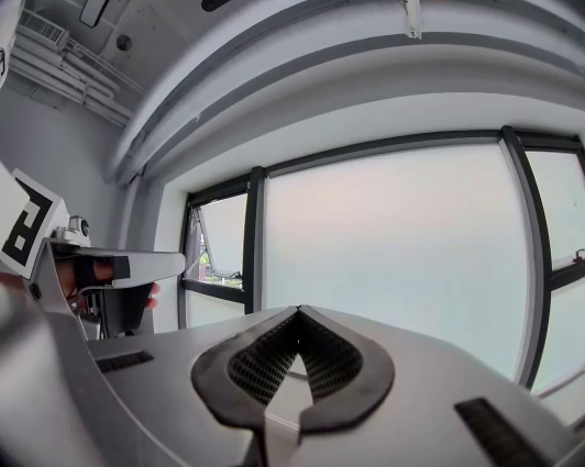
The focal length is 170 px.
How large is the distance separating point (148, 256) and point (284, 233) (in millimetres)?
928

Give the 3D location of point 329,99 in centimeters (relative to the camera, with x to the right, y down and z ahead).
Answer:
(17.1, -64.0, 64.5)

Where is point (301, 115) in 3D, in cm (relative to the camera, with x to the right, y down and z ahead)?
(4.1, -57.2, 70.1)

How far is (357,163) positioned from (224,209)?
3.655 ft

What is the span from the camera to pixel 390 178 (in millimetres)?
795

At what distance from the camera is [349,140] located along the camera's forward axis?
32.22 inches

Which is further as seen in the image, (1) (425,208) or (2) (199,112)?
(2) (199,112)

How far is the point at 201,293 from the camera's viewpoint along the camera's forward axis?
1291 millimetres

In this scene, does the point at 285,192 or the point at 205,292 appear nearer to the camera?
the point at 285,192

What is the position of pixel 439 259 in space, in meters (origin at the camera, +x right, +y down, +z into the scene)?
(0.703, 0.134, 0.634)

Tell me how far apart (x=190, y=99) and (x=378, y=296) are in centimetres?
145.8

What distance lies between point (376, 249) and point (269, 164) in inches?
34.19

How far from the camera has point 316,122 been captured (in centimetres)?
70.0

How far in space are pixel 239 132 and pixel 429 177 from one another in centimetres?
112.8

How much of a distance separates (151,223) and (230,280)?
38.47 inches

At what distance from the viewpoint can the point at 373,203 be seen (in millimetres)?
823

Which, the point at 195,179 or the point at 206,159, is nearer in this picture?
the point at 206,159

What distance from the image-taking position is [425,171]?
711 mm

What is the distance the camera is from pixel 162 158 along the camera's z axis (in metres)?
1.275

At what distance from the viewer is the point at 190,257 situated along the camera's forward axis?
4.813 ft

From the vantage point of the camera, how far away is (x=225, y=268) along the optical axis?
4.491 ft

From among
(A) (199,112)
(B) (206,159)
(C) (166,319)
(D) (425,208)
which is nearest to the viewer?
(D) (425,208)

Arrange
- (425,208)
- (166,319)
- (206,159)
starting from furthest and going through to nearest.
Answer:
(166,319), (206,159), (425,208)
